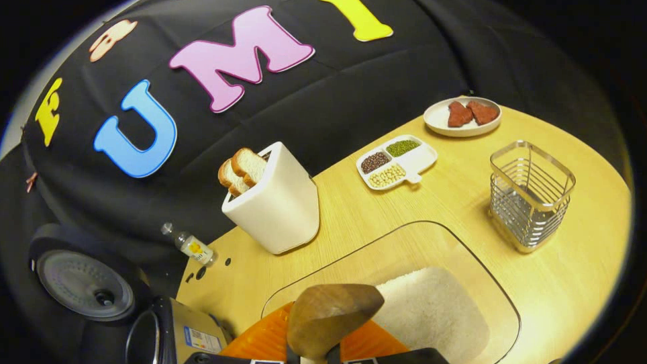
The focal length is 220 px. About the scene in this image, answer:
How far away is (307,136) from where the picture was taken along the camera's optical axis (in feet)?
2.064

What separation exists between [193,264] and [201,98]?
0.634 meters

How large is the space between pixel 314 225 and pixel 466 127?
16.51 inches

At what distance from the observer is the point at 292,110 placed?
0.587 m

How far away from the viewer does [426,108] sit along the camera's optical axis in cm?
68.3

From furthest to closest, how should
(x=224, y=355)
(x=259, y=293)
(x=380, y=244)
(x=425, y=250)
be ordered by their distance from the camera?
(x=259, y=293) > (x=380, y=244) > (x=425, y=250) > (x=224, y=355)

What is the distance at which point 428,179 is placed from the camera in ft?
1.201

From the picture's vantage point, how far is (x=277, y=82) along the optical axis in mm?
542

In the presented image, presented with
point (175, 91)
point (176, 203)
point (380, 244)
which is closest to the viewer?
point (380, 244)

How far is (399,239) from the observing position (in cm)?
30.3

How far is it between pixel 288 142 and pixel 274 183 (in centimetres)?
31.8

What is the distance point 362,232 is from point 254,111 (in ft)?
1.525

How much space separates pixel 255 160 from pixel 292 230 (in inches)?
6.46

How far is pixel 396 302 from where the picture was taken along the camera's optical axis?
198 millimetres

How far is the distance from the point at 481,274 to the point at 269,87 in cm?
65.2

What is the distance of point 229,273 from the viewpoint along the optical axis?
47.0cm

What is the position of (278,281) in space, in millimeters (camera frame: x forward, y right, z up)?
(364, -86, -215)

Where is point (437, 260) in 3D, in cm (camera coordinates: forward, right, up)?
(23.6, 15.3, -11.1)

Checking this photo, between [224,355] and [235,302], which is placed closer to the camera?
[224,355]

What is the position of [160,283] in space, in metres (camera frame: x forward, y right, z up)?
(0.577, -0.656, -0.437)

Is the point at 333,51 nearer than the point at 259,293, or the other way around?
the point at 259,293

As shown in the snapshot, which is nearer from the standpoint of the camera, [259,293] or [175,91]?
[259,293]

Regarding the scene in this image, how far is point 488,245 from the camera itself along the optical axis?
206 mm
